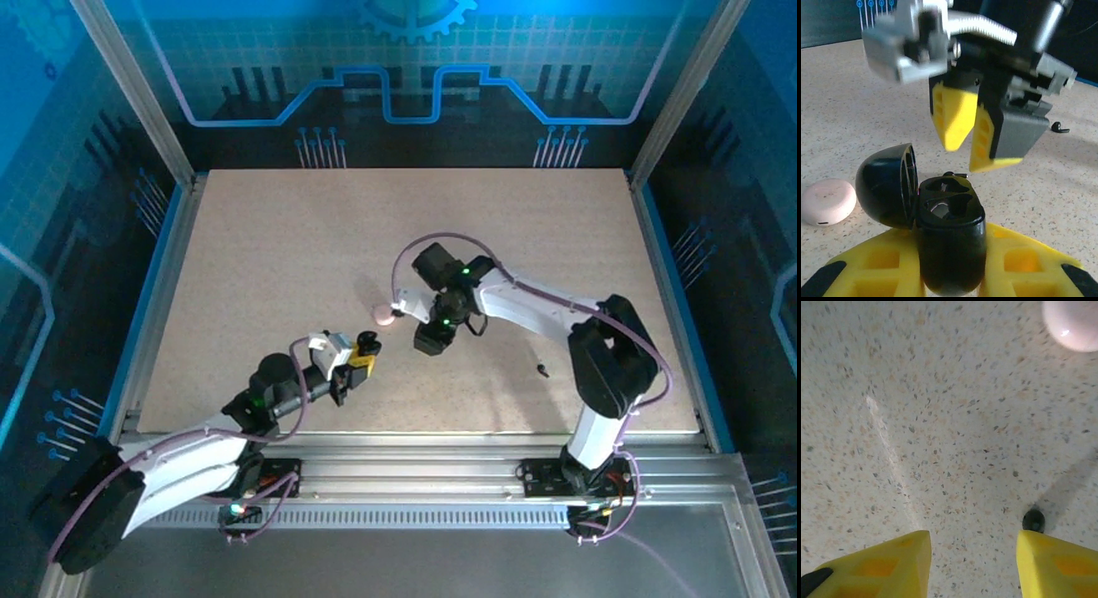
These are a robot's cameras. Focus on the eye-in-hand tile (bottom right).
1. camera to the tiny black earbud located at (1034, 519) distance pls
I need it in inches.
5.6 in
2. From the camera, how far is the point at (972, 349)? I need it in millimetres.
143 mm
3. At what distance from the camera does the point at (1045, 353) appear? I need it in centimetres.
13.6 cm
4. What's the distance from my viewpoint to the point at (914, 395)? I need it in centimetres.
15.3 cm
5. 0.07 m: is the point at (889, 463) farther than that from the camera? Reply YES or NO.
YES
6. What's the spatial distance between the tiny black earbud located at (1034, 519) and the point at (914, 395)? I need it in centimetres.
10.5 cm
